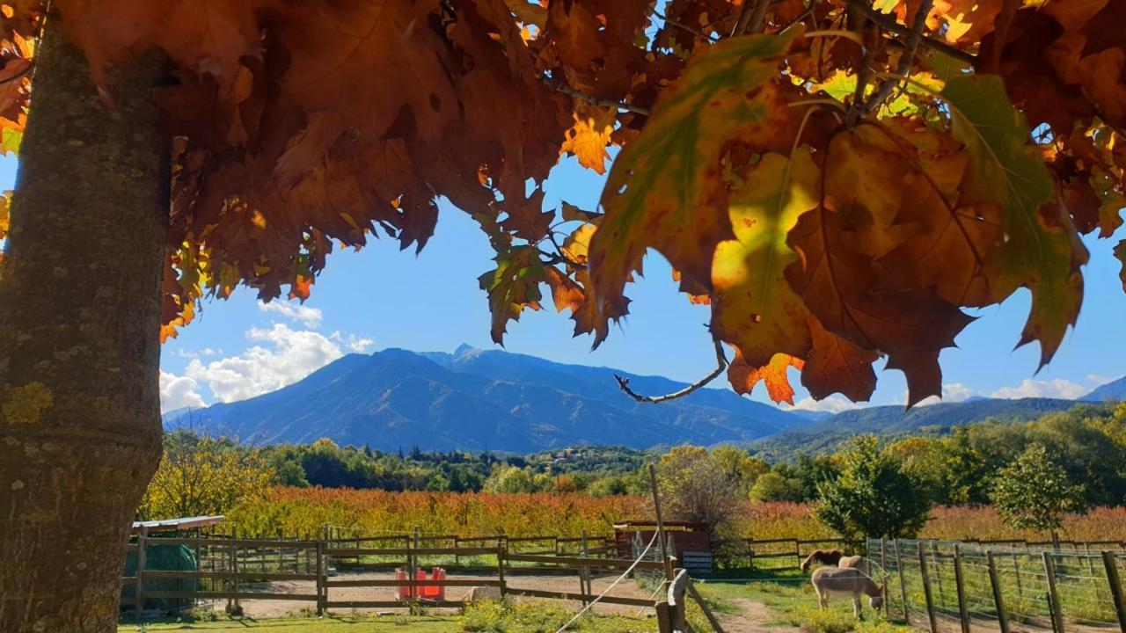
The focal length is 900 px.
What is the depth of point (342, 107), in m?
0.515
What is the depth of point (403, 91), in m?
0.517
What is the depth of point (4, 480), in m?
0.517
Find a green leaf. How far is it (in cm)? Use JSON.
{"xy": [1020, 207], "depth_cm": 50.8}
